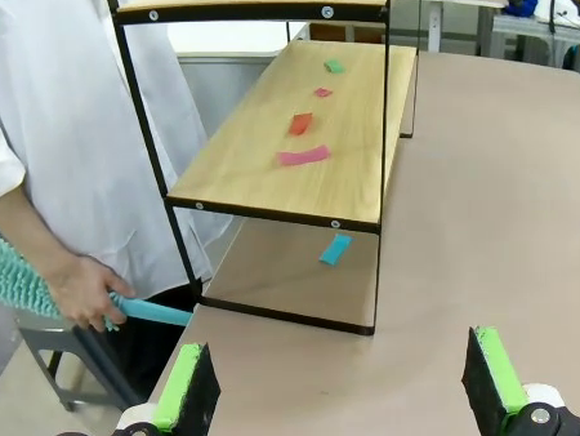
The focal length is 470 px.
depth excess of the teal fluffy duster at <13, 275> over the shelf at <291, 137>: 6.0 inches
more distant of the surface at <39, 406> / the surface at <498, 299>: The surface at <39, 406>
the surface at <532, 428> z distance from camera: 3.3 inches
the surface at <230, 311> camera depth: 20.7 inches
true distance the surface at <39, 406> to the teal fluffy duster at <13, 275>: 37.7 inches
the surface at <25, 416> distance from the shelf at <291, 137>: 55.6 inches
